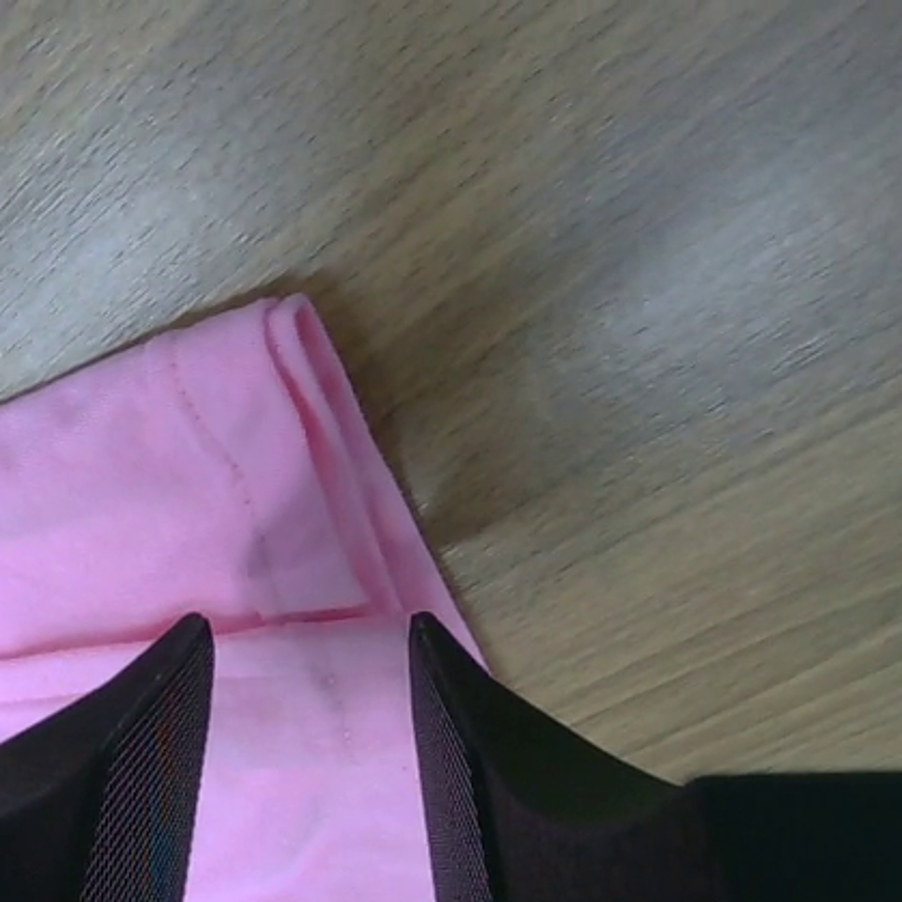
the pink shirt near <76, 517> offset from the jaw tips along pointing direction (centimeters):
3.0
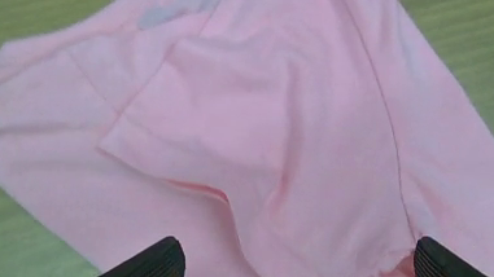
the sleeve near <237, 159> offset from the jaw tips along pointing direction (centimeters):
11.7
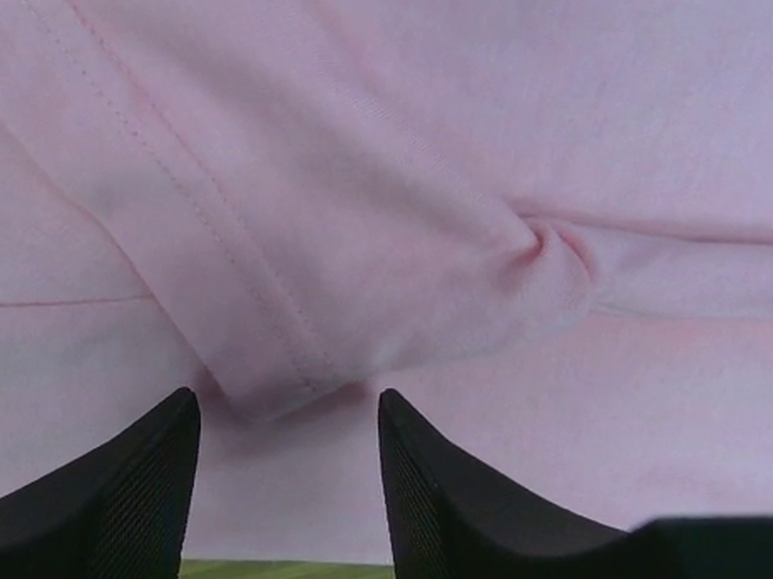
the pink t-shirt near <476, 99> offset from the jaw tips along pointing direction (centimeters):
4.7
